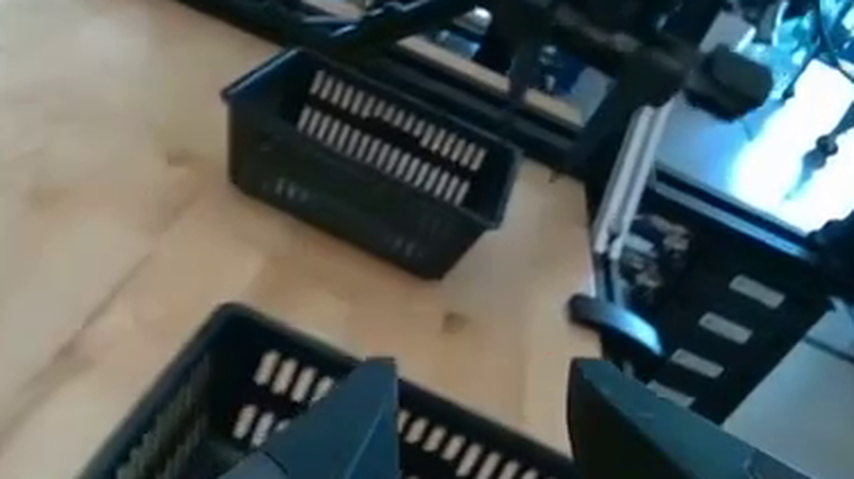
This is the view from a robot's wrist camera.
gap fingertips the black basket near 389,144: 0.38 m
